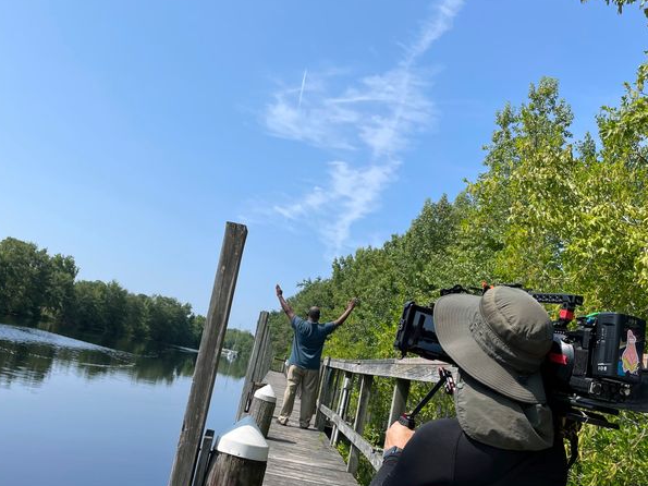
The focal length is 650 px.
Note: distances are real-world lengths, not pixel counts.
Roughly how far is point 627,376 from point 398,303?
25.0 m

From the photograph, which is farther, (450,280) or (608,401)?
(450,280)

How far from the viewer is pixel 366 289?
1390 inches

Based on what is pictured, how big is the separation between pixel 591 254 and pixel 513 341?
16.9 ft

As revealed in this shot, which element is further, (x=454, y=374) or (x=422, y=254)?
(x=422, y=254)

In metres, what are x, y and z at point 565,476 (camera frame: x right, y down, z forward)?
(0.70, 0.67, 1.88)

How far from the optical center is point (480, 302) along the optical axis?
1.84 metres

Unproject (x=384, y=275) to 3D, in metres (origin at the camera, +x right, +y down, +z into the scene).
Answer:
(2.97, 1.57, 31.72)

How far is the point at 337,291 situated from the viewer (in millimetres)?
48173

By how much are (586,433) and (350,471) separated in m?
2.74

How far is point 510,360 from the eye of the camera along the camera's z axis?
5.65 ft

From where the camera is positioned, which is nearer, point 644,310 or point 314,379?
point 644,310

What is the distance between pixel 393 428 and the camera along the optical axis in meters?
2.09

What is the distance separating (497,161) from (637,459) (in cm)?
2077

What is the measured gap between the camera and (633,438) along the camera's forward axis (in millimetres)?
5462

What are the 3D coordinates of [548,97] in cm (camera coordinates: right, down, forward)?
(989, -641, 2882)

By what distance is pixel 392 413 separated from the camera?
16.6 feet

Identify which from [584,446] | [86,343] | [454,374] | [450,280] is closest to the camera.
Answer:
[454,374]

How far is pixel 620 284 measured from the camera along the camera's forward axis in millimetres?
6990

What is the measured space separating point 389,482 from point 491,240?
63.9 ft

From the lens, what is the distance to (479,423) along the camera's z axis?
5.50ft

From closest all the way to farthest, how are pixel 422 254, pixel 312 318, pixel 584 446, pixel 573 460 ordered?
1. pixel 573 460
2. pixel 584 446
3. pixel 312 318
4. pixel 422 254

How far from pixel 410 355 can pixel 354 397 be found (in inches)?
458
